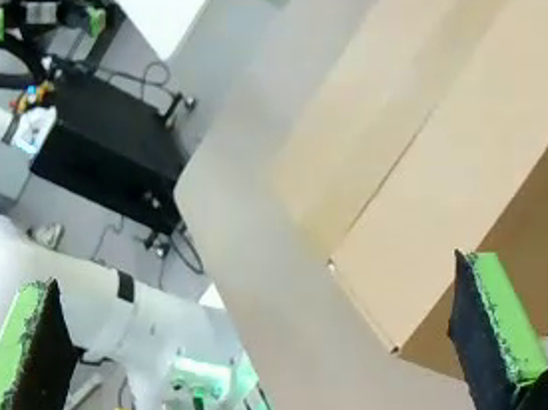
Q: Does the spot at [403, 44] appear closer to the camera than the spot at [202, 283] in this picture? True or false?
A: True.
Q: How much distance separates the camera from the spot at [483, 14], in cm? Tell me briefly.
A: Around 45 cm.
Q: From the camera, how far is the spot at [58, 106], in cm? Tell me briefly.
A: Close to 252 cm.
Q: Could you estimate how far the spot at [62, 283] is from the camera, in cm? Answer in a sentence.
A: The camera is 81 cm from the spot at [62, 283].
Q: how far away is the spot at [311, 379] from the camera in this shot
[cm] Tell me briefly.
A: 62 cm.
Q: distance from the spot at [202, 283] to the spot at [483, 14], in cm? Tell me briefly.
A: Approximately 219 cm.
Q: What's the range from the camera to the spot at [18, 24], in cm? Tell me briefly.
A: Somewhere near 76 cm.
